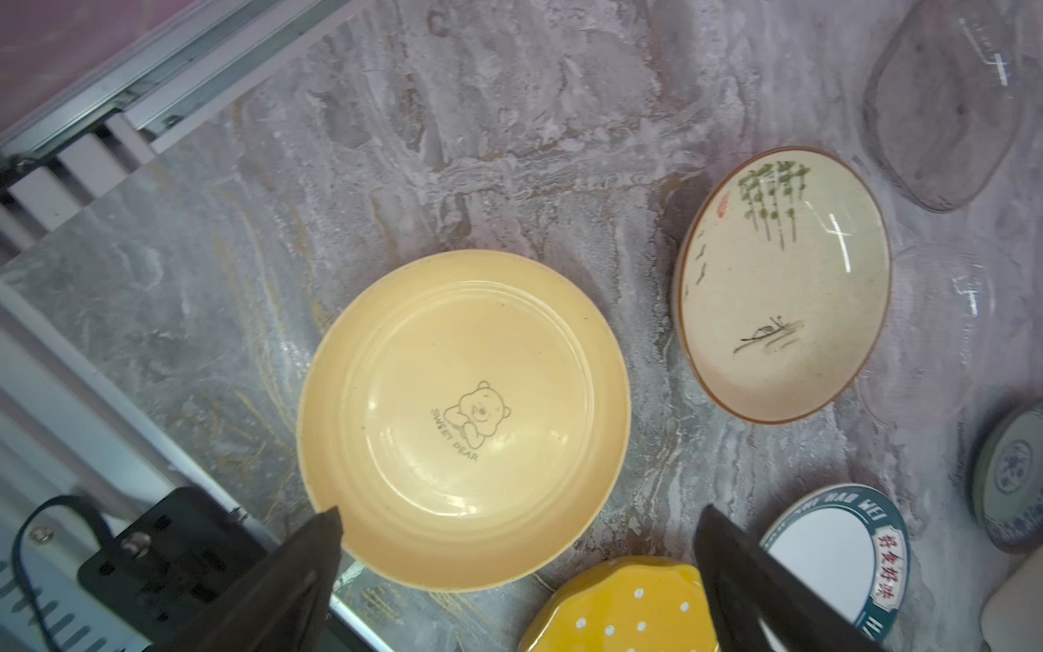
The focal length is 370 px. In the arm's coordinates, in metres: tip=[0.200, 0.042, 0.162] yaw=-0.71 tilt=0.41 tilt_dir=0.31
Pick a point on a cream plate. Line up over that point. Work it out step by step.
Cream plate: pixel (465, 419)
Going straight down, the gripper lands at: (462, 373)
Error right in the picture ~ 0.002 m
Error up in the picture ~ -0.030 m
Picture right, in the arm's axes = (cos(yaw), sin(yaw)) = (cos(-0.71), sin(-0.71)) = (0.758, -0.652)
Picture up, in the arm's axes = (-sin(yaw), cos(yaw)) = (0.652, 0.758)
Move = error right * picture right + error up * picture up = 0.002 * (0.758, -0.652) + (-0.030) * (0.652, 0.758) = (-0.018, -0.024) m
New position = tip + move = (0.200, 0.042) + (-0.018, -0.024) = (0.182, 0.018) m
Distance to move = sqrt((-0.018)**2 + (-0.024)**2) = 0.030 m
Lined up before moving (within 0.02 m)? 0.030 >= 0.02, so no
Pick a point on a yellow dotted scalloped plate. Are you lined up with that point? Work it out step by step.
Yellow dotted scalloped plate: pixel (632, 605)
Going straight down, the gripper lands at: (462, 373)
Error right in the picture ~ 0.128 m
Error up in the picture ~ -0.179 m
Picture right, in the arm's axes = (cos(yaw), sin(yaw)) = (cos(-0.71), sin(-0.71)) = (0.758, -0.652)
Picture up, in the arm's axes = (-sin(yaw), cos(yaw)) = (0.652, 0.758)
Move = error right * picture right + error up * picture up = 0.128 * (0.758, -0.652) + (-0.179) * (0.652, 0.758) = (-0.020, -0.219) m
New position = tip + move = (0.200, 0.042) + (-0.020, -0.219) = (0.180, -0.177) m
Distance to move = sqrt((-0.020)**2 + (-0.219)**2) = 0.220 m
Lined up (within 0.02 m)? 0.220 >= 0.02, so no
